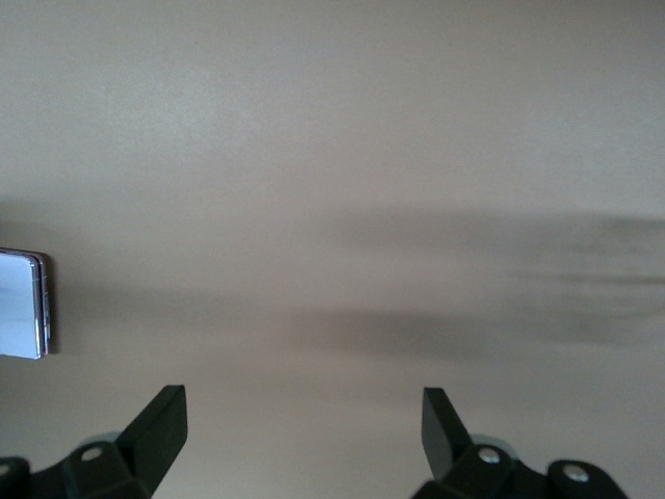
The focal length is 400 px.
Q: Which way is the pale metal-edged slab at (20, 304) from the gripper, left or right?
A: left
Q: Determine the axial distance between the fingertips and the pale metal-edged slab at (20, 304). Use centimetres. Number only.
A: 14.8
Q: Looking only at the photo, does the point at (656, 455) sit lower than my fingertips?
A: yes
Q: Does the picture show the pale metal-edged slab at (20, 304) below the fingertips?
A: no
